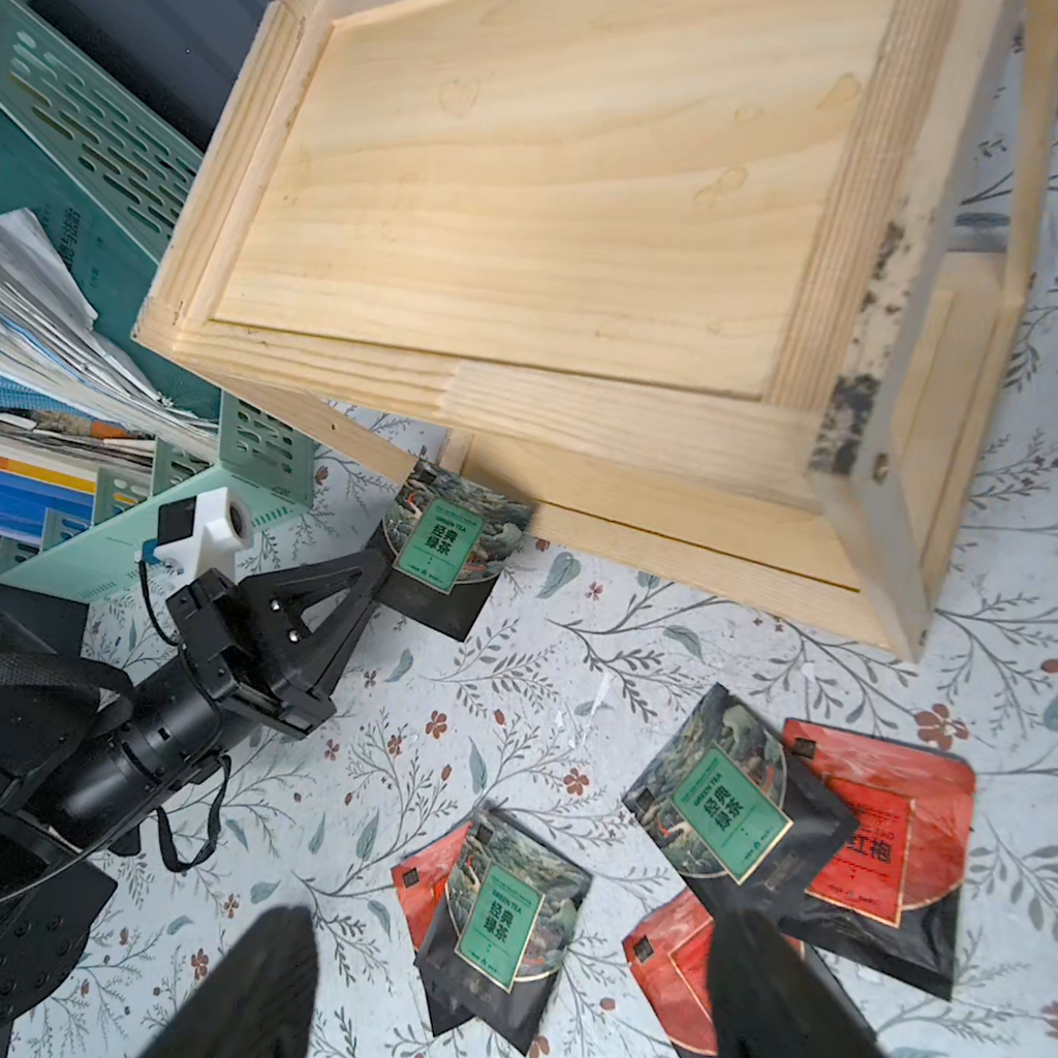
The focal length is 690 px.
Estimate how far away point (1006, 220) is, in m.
0.35
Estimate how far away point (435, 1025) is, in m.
0.39
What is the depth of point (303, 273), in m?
0.28
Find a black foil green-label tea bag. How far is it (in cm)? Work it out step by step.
Position in the image: (502, 929)
Endpoints: (441, 903), (565, 952)
Apparent size = sqrt((565 - 441)^2 + (952 - 903)^2) = 133 px
True size: about 7.9 cm
Depth = focal length * true size / apparent size = 690 * 7.9 / 133 = 41.0 cm
